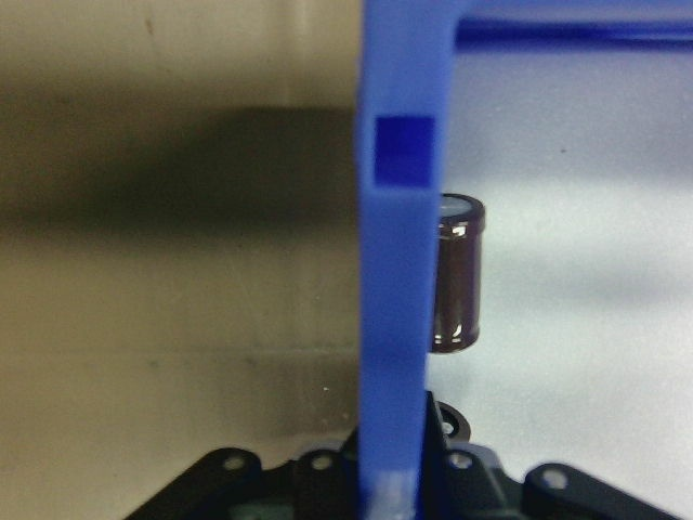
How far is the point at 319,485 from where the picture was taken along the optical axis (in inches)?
4.15

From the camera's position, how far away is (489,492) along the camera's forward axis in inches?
4.03

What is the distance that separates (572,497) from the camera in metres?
0.10

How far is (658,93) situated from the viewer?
19.1 centimetres

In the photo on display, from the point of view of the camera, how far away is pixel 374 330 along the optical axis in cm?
10.1

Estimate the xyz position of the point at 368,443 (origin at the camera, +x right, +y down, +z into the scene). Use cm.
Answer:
(0.4, 4.0, 11.0)

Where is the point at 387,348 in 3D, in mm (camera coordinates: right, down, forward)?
(7, 18, 102)

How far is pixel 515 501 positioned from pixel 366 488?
33 mm

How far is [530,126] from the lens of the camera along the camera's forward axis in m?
0.20

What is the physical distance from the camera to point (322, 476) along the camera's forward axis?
109 mm

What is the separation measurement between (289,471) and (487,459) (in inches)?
1.80

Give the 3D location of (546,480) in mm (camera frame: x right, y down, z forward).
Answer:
(40, 45, 102)

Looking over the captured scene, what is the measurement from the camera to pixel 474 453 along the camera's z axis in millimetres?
119

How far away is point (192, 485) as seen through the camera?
0.10 meters
